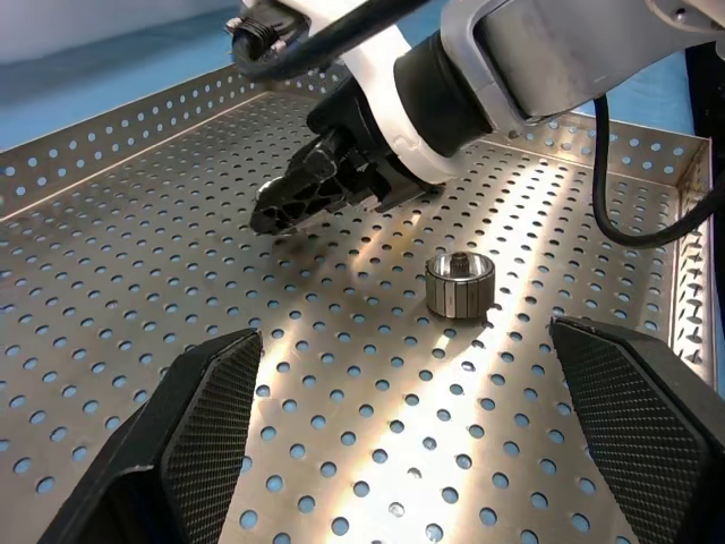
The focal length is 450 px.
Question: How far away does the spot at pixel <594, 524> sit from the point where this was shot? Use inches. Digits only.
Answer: 7.0

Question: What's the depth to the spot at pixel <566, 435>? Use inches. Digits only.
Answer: 8.0

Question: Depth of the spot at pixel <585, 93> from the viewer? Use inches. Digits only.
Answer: 6.3

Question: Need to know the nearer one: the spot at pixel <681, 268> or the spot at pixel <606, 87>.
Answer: spot at pixel <606, 87>

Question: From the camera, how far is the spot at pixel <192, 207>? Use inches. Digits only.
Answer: 13.1

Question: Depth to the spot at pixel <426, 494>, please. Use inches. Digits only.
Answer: 7.3

